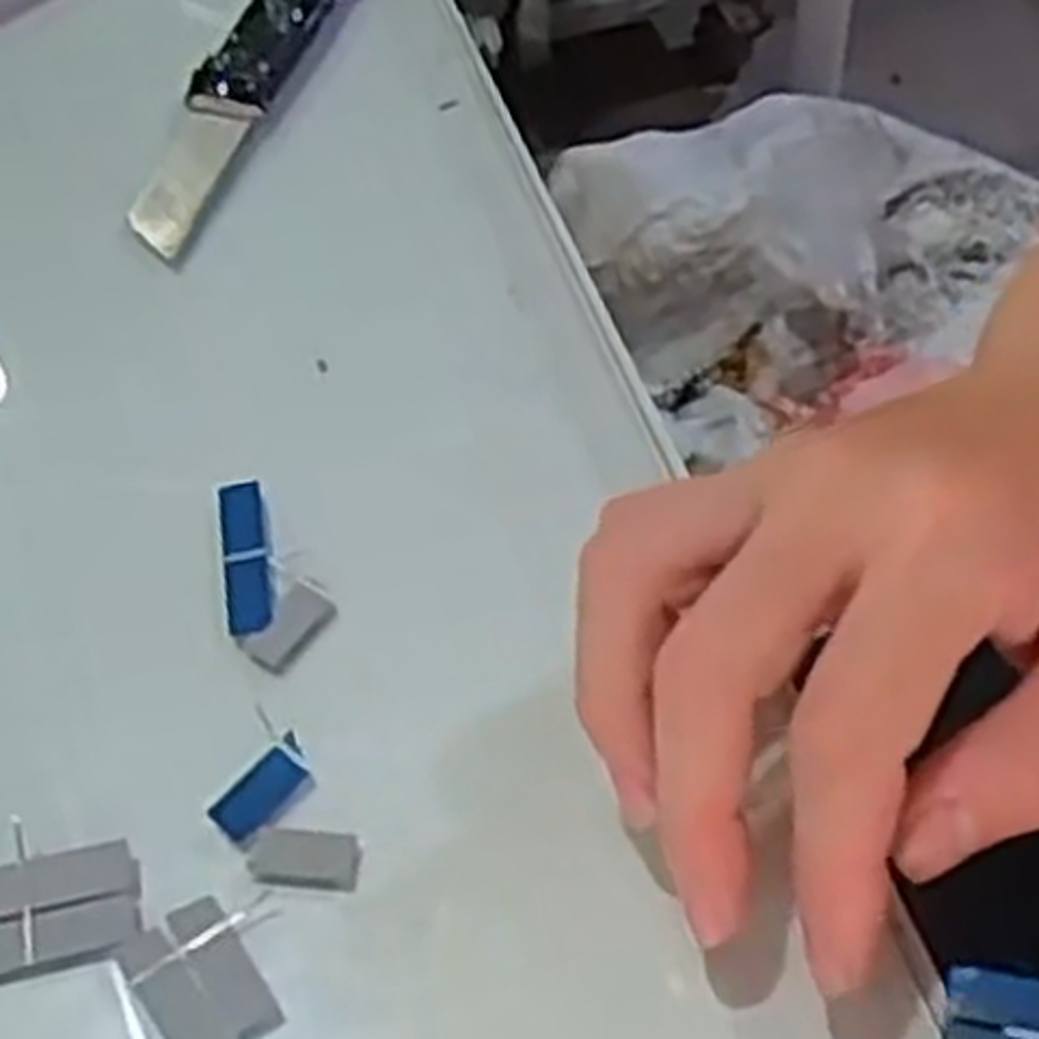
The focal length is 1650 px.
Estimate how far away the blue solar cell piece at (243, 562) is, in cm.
35.0
